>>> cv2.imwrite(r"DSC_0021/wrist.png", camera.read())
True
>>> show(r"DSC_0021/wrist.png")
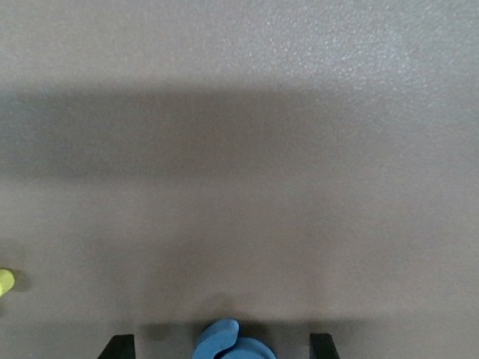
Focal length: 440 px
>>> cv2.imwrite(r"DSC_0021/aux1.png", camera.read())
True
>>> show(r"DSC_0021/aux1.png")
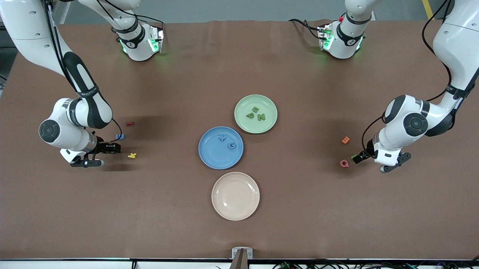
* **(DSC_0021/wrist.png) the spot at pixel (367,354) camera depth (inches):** 6.0
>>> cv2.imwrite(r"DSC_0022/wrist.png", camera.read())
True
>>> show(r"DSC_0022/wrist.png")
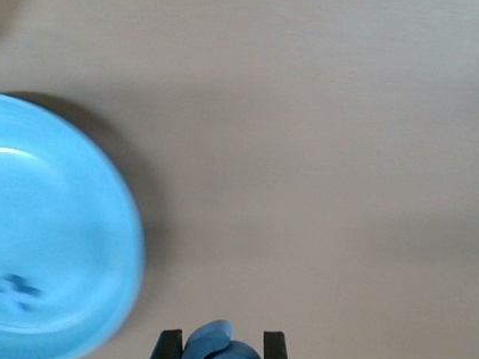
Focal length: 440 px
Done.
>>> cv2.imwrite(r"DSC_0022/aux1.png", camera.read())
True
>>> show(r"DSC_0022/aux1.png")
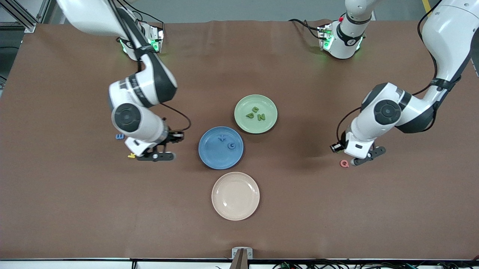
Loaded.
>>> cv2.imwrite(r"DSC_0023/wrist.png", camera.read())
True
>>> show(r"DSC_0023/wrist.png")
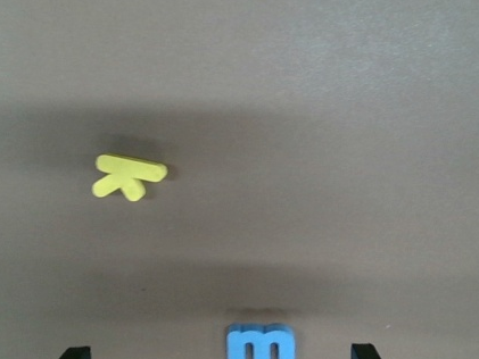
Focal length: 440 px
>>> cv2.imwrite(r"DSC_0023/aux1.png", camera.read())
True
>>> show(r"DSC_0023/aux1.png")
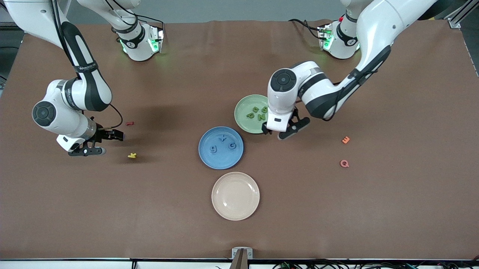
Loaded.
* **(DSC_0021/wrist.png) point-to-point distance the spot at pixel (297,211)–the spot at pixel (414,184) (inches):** 1.5
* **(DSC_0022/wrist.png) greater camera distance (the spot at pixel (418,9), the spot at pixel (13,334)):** spot at pixel (13,334)
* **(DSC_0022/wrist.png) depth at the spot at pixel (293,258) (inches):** 12.4
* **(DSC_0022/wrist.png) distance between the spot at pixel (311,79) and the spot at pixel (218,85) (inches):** 2.3
